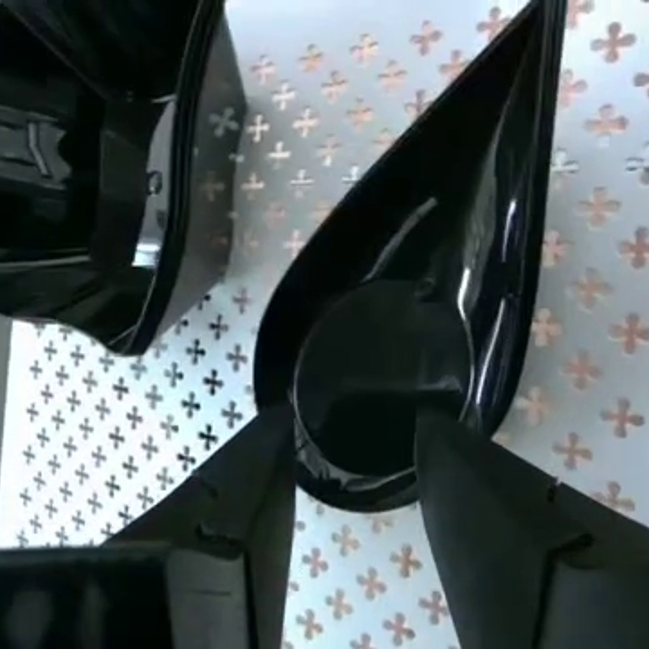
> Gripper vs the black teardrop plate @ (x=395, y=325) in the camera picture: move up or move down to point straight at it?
up
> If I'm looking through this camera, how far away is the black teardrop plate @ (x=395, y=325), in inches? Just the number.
4.7
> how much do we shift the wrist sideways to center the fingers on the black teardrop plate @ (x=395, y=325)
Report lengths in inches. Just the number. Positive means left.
-0.3
